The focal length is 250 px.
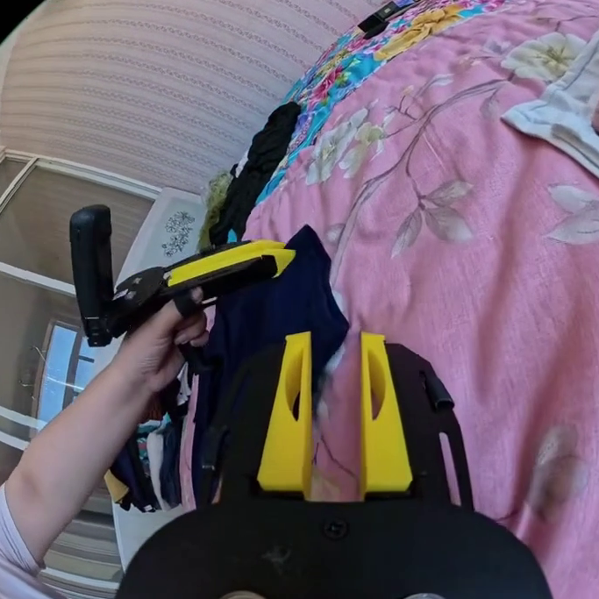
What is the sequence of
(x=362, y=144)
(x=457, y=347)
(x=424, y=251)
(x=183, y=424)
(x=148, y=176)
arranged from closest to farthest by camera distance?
(x=457, y=347)
(x=424, y=251)
(x=362, y=144)
(x=183, y=424)
(x=148, y=176)

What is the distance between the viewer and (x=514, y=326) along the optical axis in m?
0.072

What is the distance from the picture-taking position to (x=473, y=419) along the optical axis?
0.073 metres

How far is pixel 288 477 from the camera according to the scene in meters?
0.055

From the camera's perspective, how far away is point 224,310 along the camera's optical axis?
0.437 meters

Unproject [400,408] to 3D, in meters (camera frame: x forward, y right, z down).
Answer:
(0.070, 0.033, 0.035)

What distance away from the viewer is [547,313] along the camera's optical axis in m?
0.061

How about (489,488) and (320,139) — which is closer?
(489,488)

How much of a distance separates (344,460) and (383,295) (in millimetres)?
103

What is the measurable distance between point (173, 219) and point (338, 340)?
1662 mm

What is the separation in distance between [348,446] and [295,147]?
545 mm

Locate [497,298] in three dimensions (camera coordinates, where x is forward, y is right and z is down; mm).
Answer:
(82, 82, -3)

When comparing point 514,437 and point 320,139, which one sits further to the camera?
point 320,139

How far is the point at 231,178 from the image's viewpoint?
102.2 cm

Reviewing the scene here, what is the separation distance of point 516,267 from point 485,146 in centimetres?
7.9

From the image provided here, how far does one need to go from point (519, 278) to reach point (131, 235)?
187.4 centimetres

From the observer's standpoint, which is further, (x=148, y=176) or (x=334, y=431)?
(x=148, y=176)

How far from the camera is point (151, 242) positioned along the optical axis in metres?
1.351

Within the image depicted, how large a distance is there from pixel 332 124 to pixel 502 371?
36.2 cm

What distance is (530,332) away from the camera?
0.065 m

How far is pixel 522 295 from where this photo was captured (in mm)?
72

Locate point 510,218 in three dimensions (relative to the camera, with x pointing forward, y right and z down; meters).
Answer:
(0.083, 0.094, -0.041)

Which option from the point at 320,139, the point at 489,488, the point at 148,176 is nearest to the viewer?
the point at 489,488
